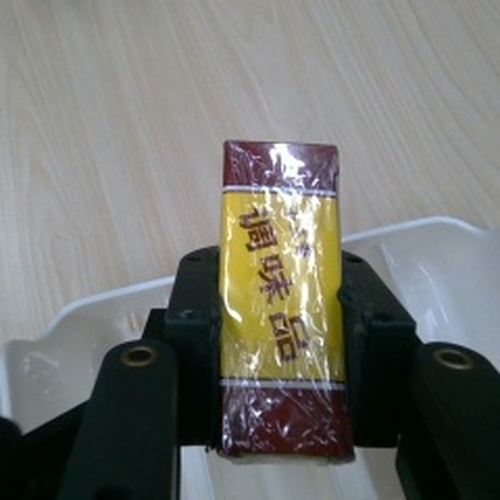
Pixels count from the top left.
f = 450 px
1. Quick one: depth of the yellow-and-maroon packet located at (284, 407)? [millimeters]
79 millimeters, roughly.
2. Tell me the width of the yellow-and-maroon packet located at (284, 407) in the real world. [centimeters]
Maybe 2.1 centimeters.
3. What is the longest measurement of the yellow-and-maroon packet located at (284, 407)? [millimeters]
61 millimeters end to end.
